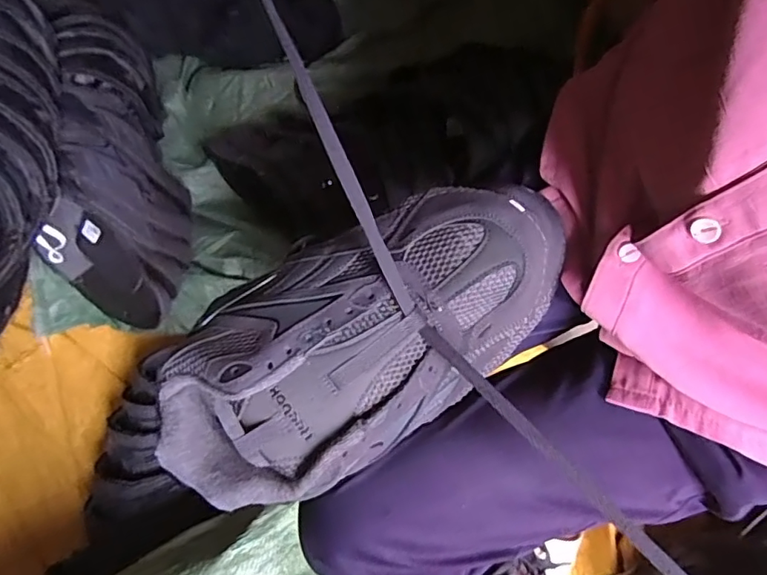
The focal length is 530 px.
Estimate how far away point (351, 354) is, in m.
0.281
